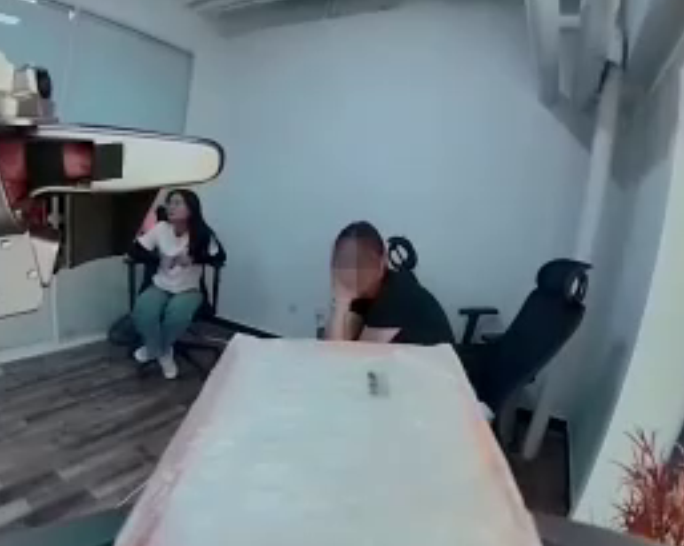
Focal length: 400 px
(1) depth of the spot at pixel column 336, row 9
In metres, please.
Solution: I'd say 2.703 m.
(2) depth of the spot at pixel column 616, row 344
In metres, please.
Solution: I'd say 1.504 m.
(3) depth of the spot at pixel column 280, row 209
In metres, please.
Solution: I'd say 3.034 m.
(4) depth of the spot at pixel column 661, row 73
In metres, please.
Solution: I'd say 1.335 m.
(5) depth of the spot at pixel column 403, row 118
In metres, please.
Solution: I'd say 2.557 m.
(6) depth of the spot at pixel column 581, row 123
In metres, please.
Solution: I'd say 2.081 m.
